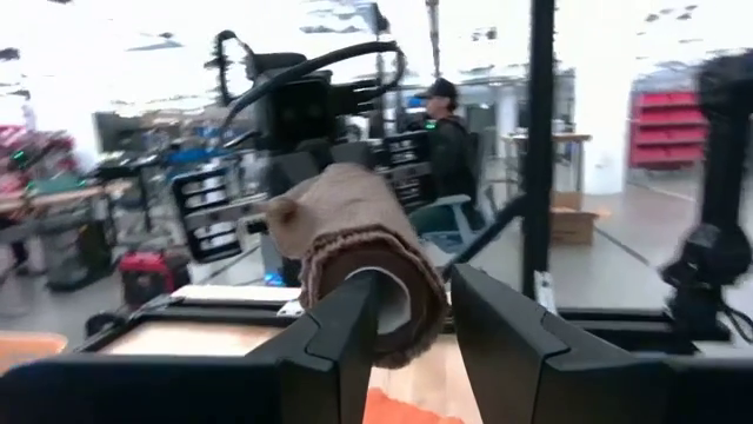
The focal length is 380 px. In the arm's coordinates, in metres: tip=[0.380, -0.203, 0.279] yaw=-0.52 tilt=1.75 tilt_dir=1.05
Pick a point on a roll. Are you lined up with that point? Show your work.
Roll: pixel (365, 253)
Going straight down, the gripper lands at: (414, 295)
Gap right in the image ≈ -0.015 m
Gap up in the image ≈ -0.005 m, after correcting for the viewing angle (in raw pixels, the point is above the landing spot)
Image right, in the arm's axes = (cos(yaw), sin(yaw)) = (cos(-0.52), sin(-0.52)) = (0.868, -0.497)
Image up, in the arm's axes = (-sin(yaw), cos(yaw)) = (0.497, 0.868)
Move = gap right × image right + gap up × image up = -0.015 × (0.868, -0.497) + (-0.005) × (0.497, 0.868) = (-0.016, 0.003) m
Target = tip + move = (0.380, -0.203) + (-0.016, 0.003) = (0.364, -0.200) m
Distance to move = √((-0.016)² + 0.003²) = 0.016 m
Lined up (within 0.02 m)? 0.016 < 0.02, so yes
